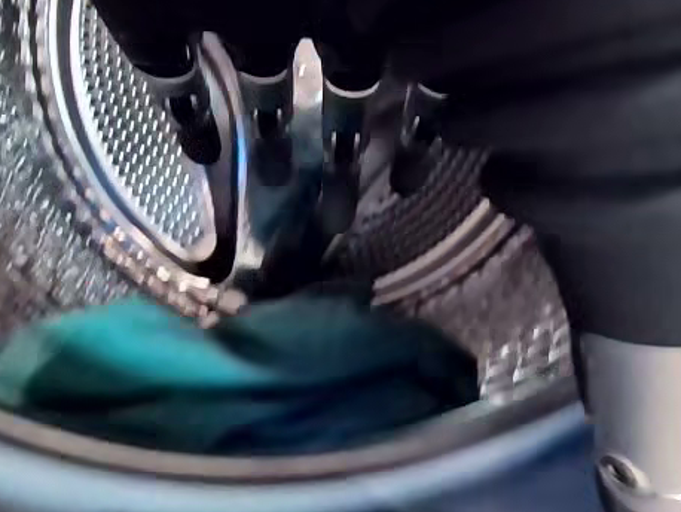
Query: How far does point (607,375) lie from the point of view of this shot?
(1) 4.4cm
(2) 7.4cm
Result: 2
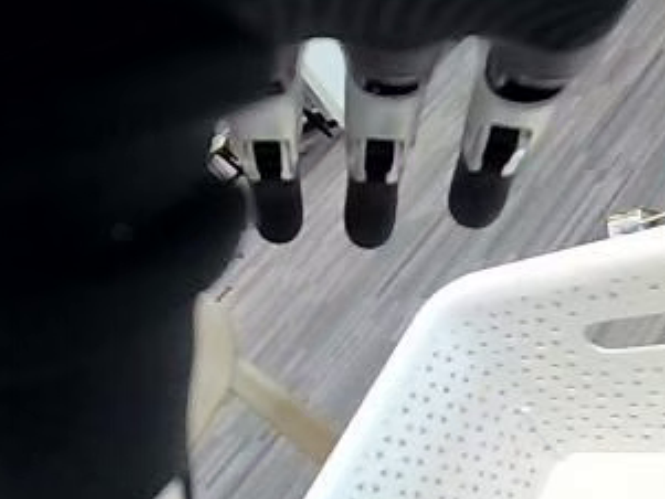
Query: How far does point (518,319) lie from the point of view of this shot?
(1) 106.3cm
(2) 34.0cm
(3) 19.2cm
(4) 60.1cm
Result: 2
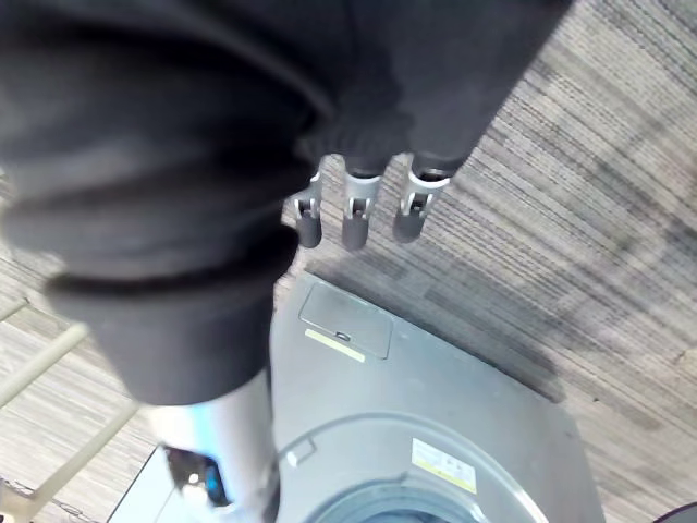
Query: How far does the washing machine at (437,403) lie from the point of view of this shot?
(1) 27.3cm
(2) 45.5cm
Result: 2
